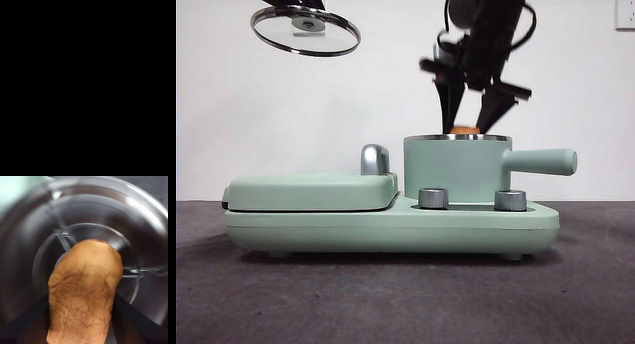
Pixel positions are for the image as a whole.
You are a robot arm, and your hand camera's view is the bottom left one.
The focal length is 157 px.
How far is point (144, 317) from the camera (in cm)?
8.4
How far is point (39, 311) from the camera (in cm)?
9.1
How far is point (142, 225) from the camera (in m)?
0.145
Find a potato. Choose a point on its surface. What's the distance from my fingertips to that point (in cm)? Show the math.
Where the fingertips would meet: at (81, 297), depth ≈ 12.3 cm
Potato: at (84, 295), depth ≈ 9.6 cm
Ahead = object depth - fingertip depth = 9.6 - 12.3 = -2.7 cm
Right of the fingertips ≈ 0.2 cm
Down from the fingertips ≈ -0.8 cm
Distance = √(ahead² + right² + down²) = √((-2.7)² + 0.2² + (-0.8)²) = 2.8 cm
